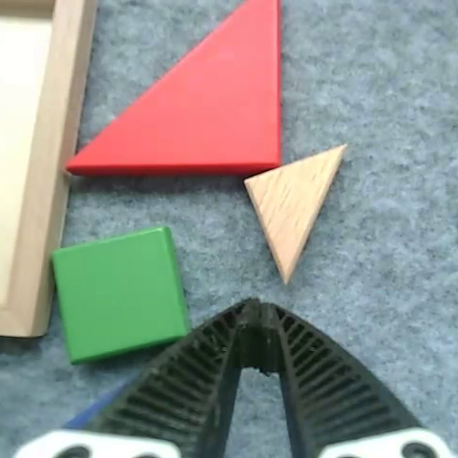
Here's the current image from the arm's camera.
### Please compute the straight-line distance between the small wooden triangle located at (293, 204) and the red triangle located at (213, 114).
About 3.9 cm.

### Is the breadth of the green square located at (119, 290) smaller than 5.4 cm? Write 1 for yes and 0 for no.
1

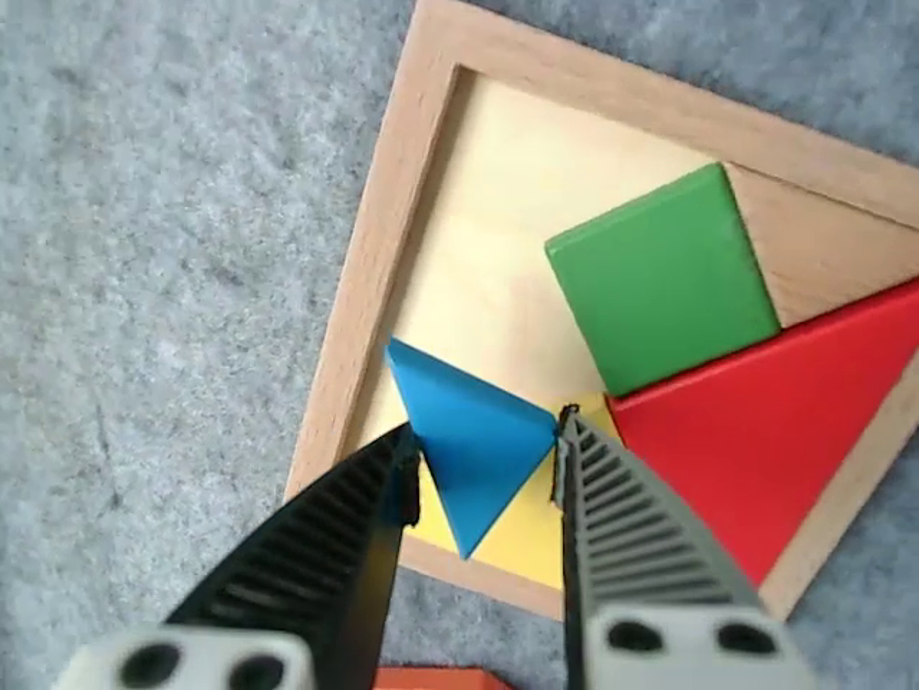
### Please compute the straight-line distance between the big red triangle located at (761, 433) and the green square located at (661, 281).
About 4.0 cm.

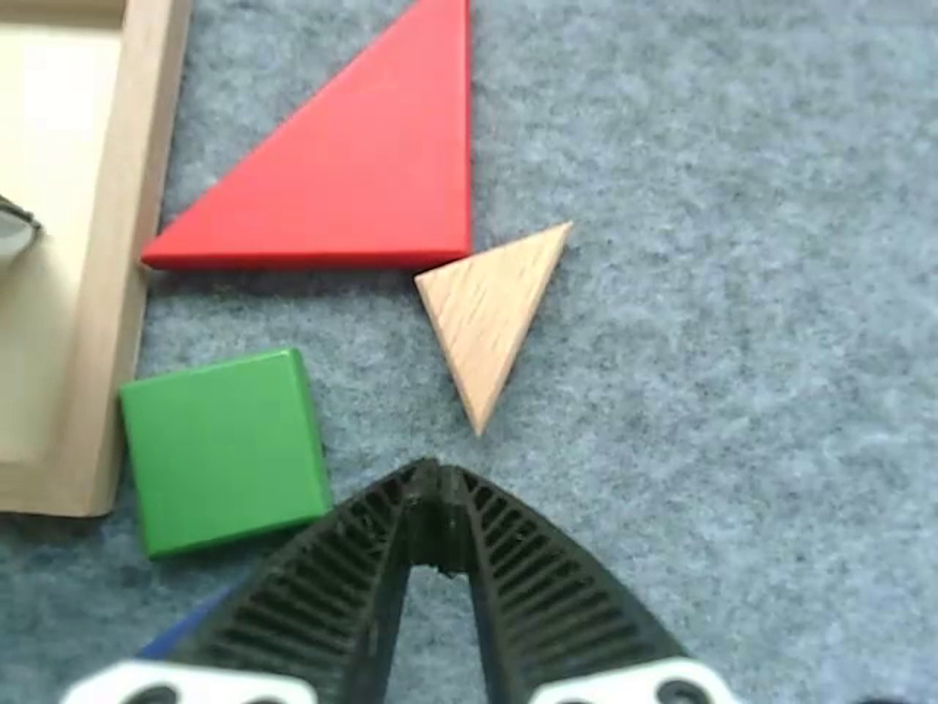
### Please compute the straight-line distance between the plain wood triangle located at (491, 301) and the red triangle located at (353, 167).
About 4.1 cm.

